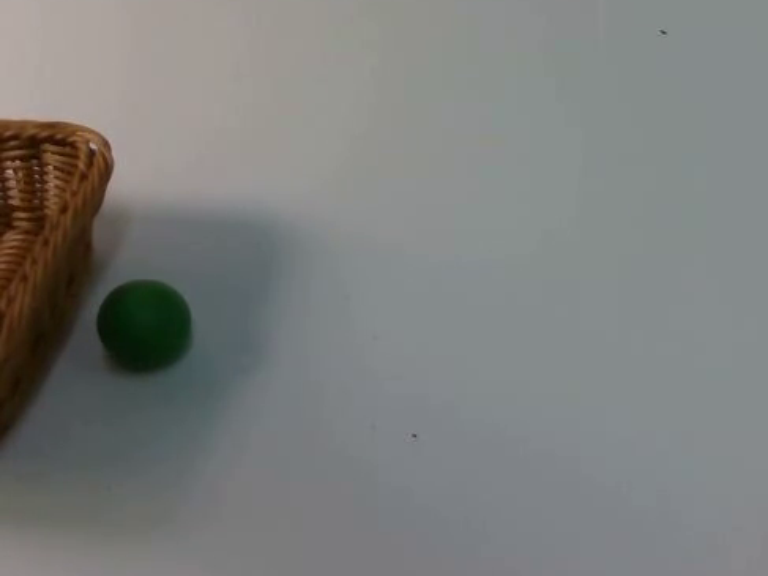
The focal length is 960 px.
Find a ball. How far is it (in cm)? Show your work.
Pixel: (144, 325)
Edges: (144, 280), (144, 373)
Size in pixels = 373 - 280 = 93 px
Actual size ~ 4.7 cm
Distance = focal length * actual size / size in pixels = 960 * 4.7 / 93 = 48.5 cm
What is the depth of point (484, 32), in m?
0.700
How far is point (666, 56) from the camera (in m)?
0.674
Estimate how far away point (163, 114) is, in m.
0.641
